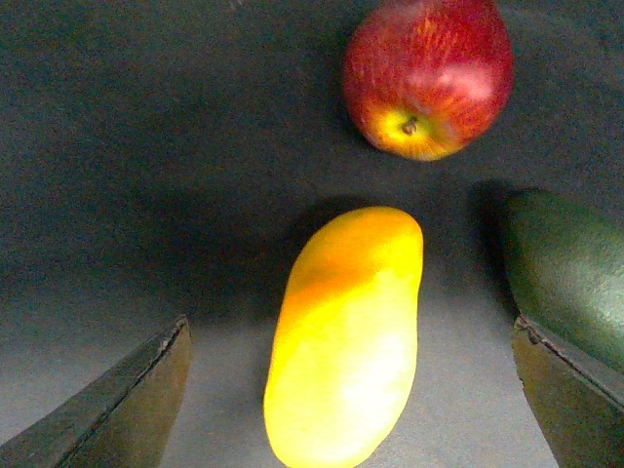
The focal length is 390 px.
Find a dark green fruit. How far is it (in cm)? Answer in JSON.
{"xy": [565, 268], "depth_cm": 15.7}
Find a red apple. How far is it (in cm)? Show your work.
Position in the image: (429, 73)
Edge pixels: (343, 80), (513, 80)
Size in the image = 513 - 343 = 170 px
Real size ≈ 6.8 cm
Depth = focal length * real size / size in the image = 390 * 6.8 / 170 = 15.6 cm
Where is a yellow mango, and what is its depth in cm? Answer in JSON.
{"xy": [346, 336], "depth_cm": 13.8}
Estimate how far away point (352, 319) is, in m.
0.14
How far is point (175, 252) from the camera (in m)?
0.19
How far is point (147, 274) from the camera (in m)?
0.18
